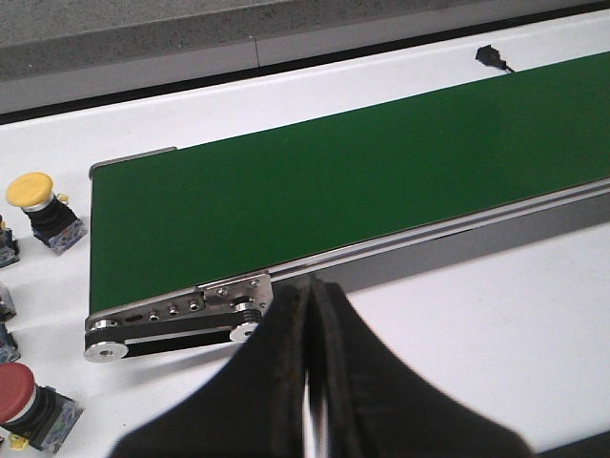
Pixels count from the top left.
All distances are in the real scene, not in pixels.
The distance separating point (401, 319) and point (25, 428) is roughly 28.0 cm.
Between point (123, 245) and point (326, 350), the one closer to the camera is point (326, 350).
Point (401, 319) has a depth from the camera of 38.9 cm.
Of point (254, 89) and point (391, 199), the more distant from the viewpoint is point (254, 89).
